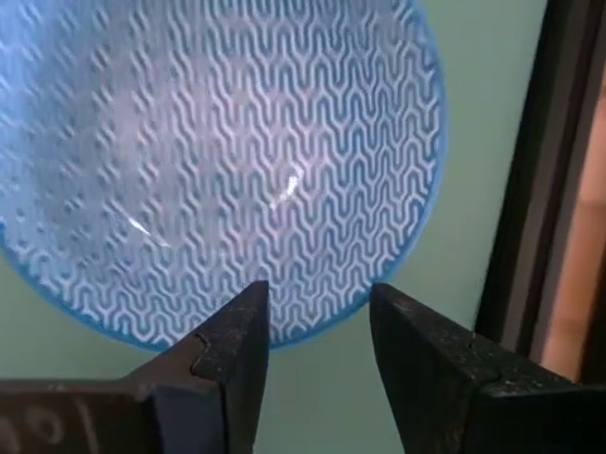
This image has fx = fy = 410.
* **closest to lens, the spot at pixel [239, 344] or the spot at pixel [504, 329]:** The spot at pixel [239, 344]
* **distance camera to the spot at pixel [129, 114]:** 137 mm
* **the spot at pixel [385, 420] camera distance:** 179 mm
